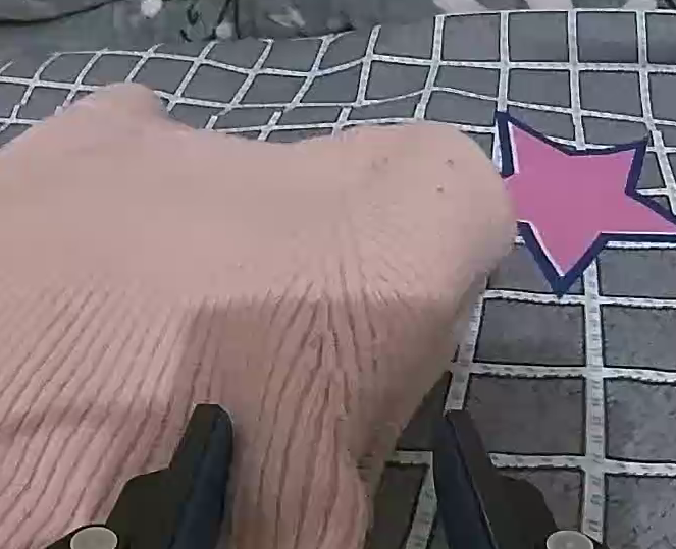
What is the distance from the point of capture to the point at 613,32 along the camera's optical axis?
1.083 feet

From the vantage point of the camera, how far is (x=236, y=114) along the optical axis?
37.5 cm

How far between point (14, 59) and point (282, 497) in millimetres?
485

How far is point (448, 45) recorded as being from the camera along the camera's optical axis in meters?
0.375

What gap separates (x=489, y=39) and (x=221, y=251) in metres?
0.273

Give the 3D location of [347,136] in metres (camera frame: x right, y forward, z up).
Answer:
(0.003, 0.231, 0.051)

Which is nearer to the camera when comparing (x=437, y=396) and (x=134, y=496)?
(x=134, y=496)

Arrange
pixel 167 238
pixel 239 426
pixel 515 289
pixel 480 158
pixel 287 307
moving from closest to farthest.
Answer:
pixel 239 426, pixel 287 307, pixel 167 238, pixel 480 158, pixel 515 289

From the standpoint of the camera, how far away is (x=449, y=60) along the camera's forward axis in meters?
0.373

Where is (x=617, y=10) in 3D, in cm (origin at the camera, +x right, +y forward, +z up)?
(16.9, 33.0, 15.9)

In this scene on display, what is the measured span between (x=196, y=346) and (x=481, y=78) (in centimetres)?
28.2

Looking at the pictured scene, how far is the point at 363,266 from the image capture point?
15.3 centimetres

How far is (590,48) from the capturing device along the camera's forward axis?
1.110 ft

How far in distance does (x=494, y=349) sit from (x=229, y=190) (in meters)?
0.100

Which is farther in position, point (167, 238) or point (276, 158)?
point (276, 158)

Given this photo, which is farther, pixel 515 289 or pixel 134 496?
pixel 515 289

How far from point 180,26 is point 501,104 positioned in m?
0.266

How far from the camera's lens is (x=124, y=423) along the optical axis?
119mm

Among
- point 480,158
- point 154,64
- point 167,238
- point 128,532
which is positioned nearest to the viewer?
point 128,532

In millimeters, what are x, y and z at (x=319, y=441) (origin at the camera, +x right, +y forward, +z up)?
(-3, 117, -32)

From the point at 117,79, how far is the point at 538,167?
0.971ft

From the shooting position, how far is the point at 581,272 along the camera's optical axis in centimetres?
22.7

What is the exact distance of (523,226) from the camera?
25.6 centimetres
